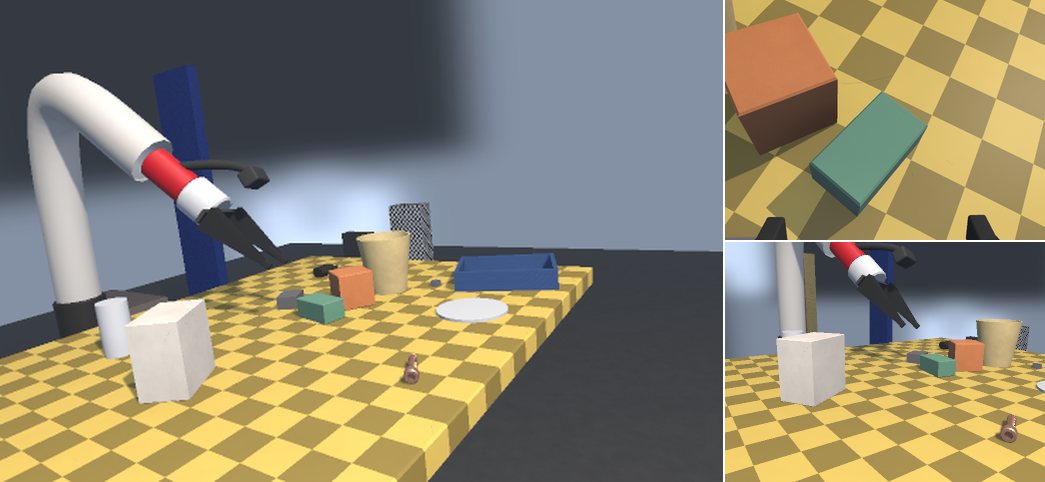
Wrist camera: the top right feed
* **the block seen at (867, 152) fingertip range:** 7.3 cm.
